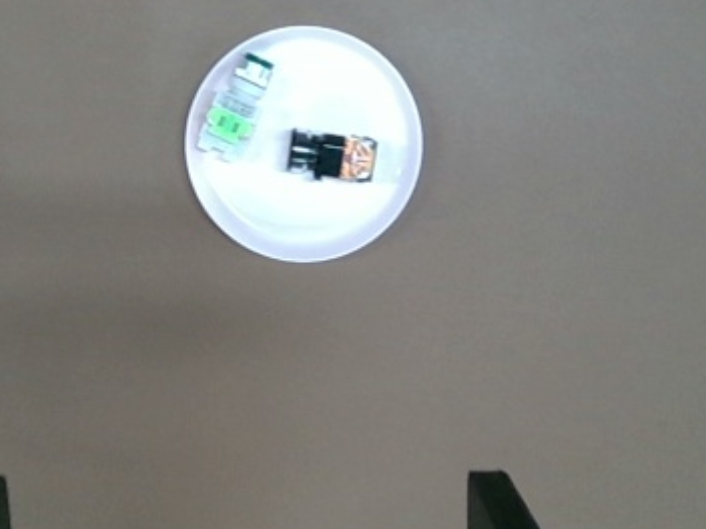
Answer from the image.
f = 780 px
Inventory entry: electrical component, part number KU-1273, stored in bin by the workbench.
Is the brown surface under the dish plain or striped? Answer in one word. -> Plain.
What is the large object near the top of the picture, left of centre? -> It is a round white plate holding two small parts.
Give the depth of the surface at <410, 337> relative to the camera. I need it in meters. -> 0.654 meters
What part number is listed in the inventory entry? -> The part number listed is KU-1273.
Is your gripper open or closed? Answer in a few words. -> It is open.
